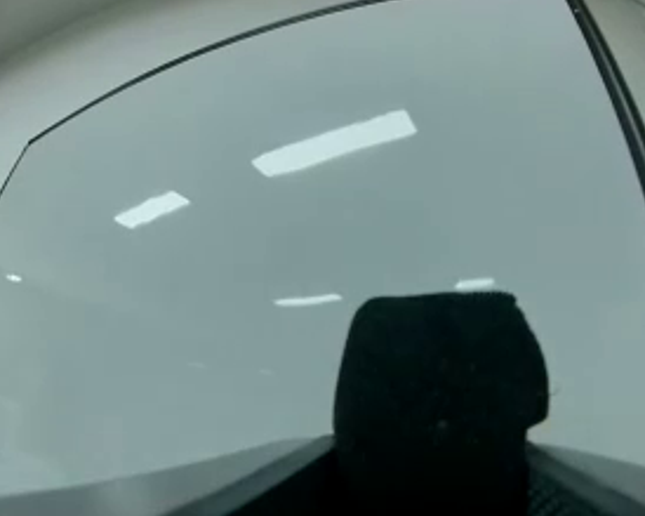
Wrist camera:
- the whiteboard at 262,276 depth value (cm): 26.9
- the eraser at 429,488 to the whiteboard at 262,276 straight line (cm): 20.2
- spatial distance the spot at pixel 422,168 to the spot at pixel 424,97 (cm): 8.3
